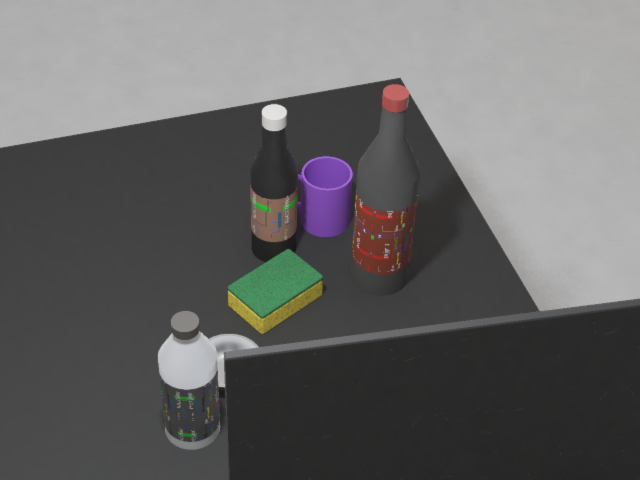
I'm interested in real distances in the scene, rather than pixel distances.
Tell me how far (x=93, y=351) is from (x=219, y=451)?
218 mm

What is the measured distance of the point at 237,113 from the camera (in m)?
1.845

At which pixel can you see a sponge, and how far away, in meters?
(275, 290), 1.541 meters

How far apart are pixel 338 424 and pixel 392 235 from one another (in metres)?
0.610

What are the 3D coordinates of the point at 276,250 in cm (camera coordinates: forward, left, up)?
(160.7, 5.7, -1.4)

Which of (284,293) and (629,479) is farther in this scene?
(284,293)

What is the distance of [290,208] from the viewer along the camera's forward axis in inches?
61.64

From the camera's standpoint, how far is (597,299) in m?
2.549

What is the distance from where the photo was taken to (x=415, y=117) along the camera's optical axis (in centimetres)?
185.1

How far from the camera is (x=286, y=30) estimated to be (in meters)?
3.200

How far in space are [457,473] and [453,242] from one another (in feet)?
2.258

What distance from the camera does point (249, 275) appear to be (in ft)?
5.112

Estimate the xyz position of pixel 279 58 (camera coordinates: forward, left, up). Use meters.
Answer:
(3.113, 0.103, 0.460)

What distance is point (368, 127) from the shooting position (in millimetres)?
1830

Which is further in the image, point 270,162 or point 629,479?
point 270,162

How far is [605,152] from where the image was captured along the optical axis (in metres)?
2.887

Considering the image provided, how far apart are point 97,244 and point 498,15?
75.22 inches

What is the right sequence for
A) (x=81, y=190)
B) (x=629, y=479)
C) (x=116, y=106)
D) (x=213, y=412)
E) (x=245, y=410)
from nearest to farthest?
(x=245, y=410), (x=629, y=479), (x=213, y=412), (x=81, y=190), (x=116, y=106)
